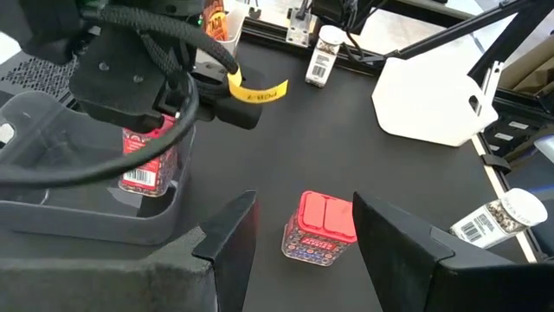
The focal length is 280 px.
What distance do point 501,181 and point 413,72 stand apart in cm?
26.1

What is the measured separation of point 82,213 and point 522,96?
93.5 centimetres

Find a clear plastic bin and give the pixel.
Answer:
(82, 147)

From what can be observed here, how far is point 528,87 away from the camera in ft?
2.40

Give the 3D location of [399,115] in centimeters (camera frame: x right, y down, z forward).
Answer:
(22.1, -7.9, 51.5)

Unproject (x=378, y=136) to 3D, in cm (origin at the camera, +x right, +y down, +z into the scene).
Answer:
(18.4, -4.1, 51.9)

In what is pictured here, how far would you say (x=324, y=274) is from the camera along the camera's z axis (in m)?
0.34

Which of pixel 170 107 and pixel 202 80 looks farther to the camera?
pixel 202 80

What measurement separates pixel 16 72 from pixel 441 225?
110.1cm

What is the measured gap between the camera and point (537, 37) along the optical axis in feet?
2.44

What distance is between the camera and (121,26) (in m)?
0.17

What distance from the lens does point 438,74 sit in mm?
552

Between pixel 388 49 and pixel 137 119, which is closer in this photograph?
pixel 137 119

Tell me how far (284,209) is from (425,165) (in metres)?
0.28

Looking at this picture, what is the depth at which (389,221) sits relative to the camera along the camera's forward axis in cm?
7.7

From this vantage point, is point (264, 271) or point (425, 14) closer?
point (264, 271)

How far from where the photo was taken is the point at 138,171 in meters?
0.28

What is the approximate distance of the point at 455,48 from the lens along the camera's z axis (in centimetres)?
63.1
